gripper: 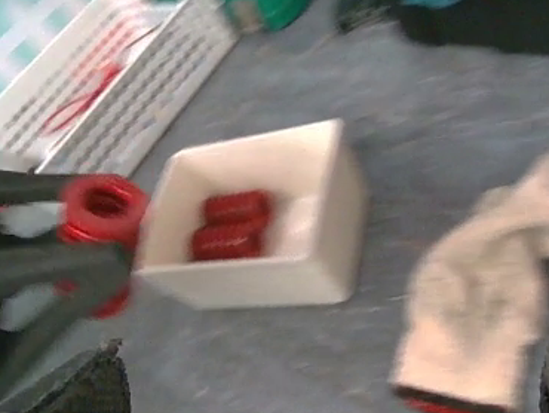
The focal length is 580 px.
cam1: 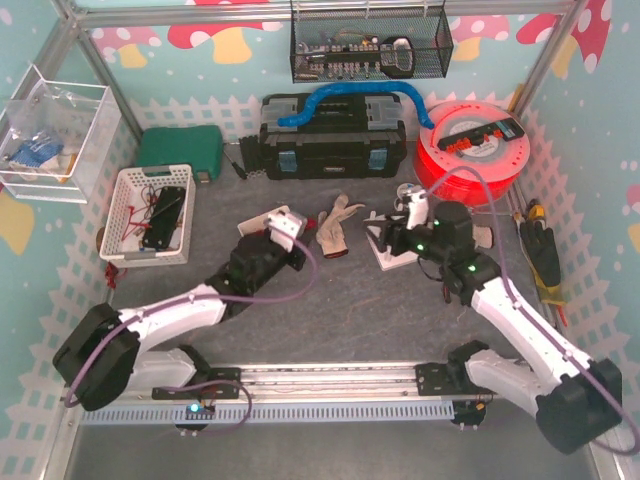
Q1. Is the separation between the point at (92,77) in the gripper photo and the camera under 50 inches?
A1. Yes.

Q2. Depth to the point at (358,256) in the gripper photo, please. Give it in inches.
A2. The scene depth at the point at (358,256) in the gripper photo is 15.7 inches.

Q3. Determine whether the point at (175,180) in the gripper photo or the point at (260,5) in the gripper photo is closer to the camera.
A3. Between the point at (175,180) in the gripper photo and the point at (260,5) in the gripper photo, the one that comes first in depth is the point at (175,180) in the gripper photo.

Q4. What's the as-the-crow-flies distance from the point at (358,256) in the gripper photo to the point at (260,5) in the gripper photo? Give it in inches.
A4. A straight line from the point at (358,256) in the gripper photo to the point at (260,5) in the gripper photo would be 12.6 inches long.

